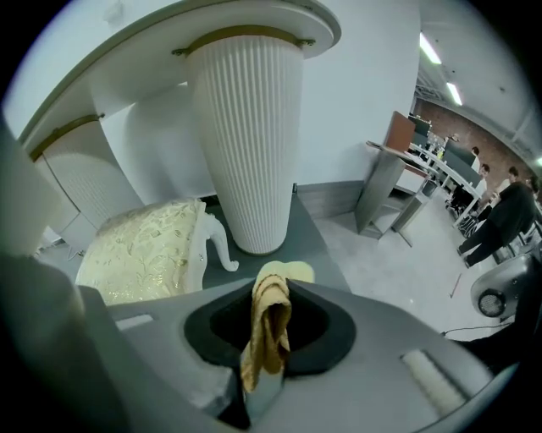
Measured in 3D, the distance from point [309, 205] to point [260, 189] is 80.6 centimetres.
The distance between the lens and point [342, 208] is 116.7 centimetres.
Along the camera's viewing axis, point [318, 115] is 59.8 centimetres out.
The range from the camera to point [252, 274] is 53.8 centimetres.
